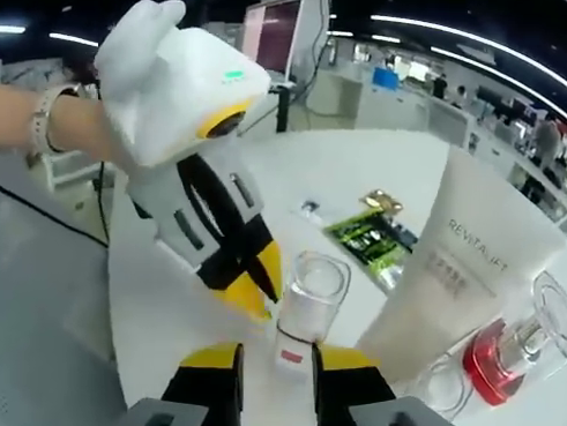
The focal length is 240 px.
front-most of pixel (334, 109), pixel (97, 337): pixel (97, 337)
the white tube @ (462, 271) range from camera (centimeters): 8.0
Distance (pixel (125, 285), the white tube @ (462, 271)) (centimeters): 29.1
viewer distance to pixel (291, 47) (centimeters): 47.8
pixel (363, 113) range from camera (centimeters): 270.0
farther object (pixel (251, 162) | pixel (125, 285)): pixel (251, 162)
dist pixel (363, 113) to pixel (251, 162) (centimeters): 269.8
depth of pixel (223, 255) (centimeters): 14.6
